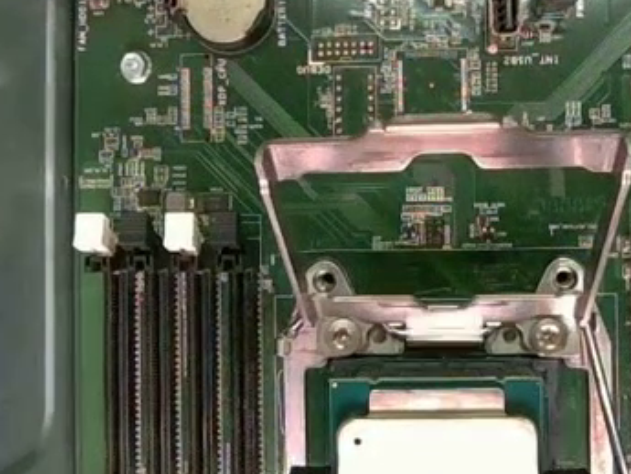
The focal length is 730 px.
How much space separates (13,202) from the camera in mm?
165

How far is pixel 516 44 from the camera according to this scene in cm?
16.4

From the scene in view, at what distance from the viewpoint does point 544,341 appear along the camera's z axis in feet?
0.523

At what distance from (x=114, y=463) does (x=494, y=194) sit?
4.38 inches

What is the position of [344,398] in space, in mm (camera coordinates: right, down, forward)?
(6, 33, 154)

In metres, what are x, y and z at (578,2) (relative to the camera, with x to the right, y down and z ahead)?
(0.062, -0.055, 0.161)

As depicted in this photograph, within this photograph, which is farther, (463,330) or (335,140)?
(463,330)

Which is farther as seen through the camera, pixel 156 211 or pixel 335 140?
pixel 156 211

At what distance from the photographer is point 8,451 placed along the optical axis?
0.164m

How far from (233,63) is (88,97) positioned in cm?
3.7

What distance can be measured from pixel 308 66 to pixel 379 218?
4.0 centimetres

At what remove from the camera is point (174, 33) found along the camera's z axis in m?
0.178

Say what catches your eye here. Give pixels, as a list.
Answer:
- cpu cover (439, 156)

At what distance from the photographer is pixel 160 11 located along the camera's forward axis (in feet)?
0.587

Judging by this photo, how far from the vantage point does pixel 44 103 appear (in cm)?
17.6

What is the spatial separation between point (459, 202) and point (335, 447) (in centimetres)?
6.1

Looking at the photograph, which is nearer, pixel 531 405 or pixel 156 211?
pixel 531 405

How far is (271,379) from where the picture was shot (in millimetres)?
176
